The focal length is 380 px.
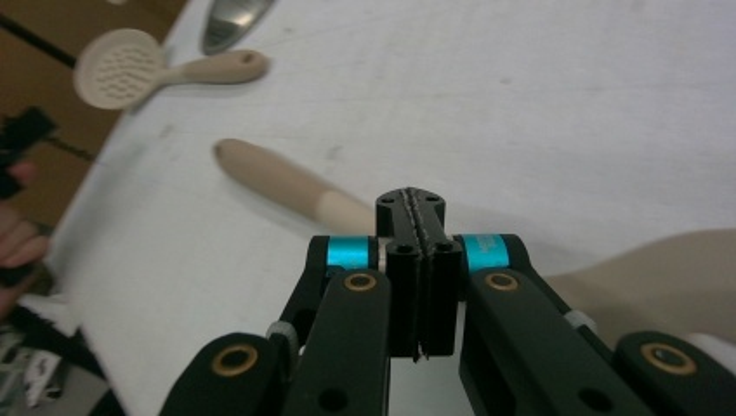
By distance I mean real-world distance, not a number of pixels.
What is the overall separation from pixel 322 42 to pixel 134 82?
0.31 metres

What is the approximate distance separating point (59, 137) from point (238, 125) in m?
1.76

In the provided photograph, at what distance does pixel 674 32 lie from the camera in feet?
0.36

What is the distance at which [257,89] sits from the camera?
10.45 inches

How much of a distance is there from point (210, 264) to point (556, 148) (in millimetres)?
181

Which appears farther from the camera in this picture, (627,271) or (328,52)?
(328,52)

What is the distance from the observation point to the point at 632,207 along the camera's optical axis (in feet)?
0.33

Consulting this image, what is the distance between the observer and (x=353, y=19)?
0.738 feet

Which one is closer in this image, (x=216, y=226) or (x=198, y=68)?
(x=216, y=226)

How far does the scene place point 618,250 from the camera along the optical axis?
0.10 metres

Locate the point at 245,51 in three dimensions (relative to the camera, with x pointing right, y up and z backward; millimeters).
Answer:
(-87, 111, -267)

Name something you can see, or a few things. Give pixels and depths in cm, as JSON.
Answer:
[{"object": "handle", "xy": [287, 186], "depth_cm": 17.7}]

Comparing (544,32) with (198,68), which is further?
(198,68)

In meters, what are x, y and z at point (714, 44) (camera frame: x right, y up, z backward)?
(0.095, 0.045, -0.104)

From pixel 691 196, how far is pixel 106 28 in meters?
2.03

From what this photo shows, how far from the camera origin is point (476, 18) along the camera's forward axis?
16.3 centimetres

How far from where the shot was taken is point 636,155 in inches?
4.10

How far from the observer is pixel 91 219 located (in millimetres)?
376
